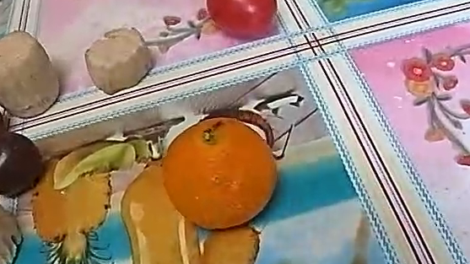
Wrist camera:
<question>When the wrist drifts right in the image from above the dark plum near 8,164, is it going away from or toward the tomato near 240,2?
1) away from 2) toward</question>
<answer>2)</answer>
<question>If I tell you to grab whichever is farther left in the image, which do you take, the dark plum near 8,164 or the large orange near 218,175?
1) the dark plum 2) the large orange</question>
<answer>1)</answer>
